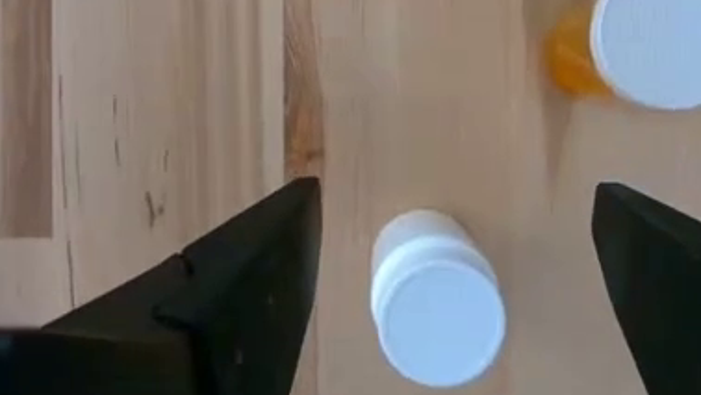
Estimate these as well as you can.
Q: In 3D, how far are the fingertips from the all-white bottle seen at (440,305) in millimetres?
A: 66
